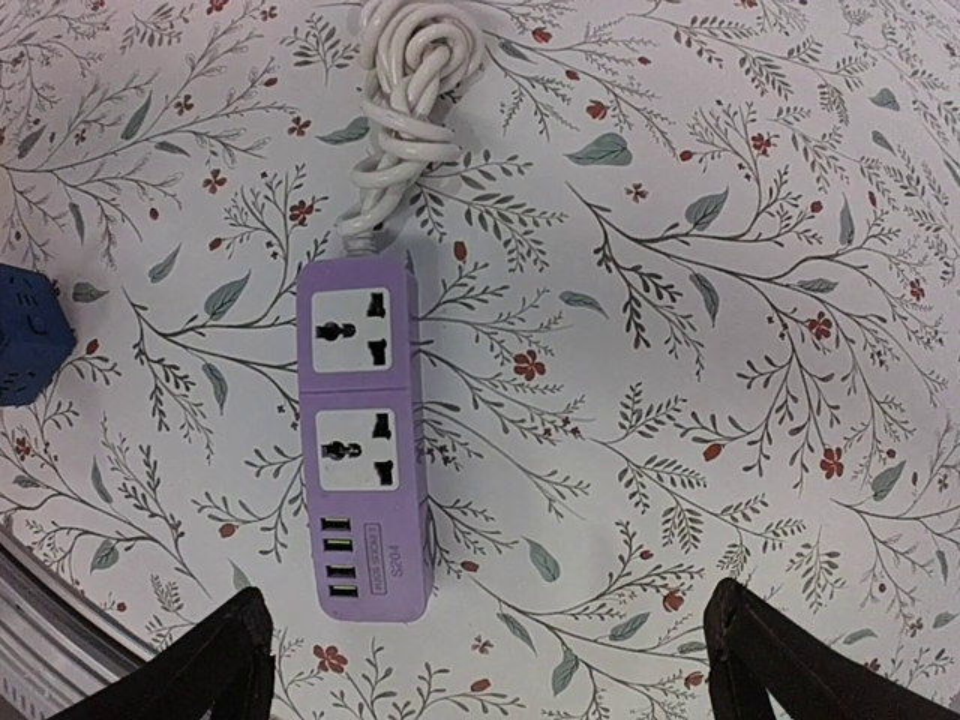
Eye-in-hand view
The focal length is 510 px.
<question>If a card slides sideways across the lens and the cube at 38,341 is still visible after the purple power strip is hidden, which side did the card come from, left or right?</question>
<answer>right</answer>
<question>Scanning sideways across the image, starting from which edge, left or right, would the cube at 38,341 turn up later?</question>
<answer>right</answer>
